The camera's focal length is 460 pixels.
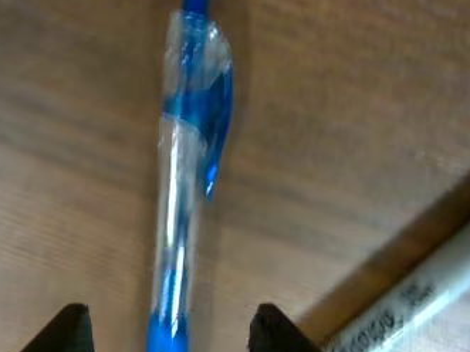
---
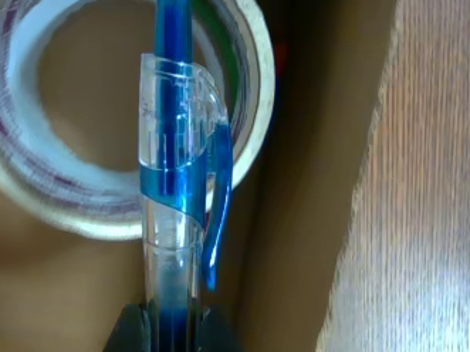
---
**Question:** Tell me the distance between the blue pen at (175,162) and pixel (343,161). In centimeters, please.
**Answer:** 6.4 centimeters

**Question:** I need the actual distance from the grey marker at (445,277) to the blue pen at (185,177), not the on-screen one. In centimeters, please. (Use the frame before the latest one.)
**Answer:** 7.3 centimeters

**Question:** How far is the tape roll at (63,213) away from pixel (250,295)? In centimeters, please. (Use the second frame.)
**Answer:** 10.7 centimeters

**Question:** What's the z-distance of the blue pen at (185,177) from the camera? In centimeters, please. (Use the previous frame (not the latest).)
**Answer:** 11.8 centimeters

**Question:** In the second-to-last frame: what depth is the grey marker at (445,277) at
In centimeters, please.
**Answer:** 12.8 centimeters

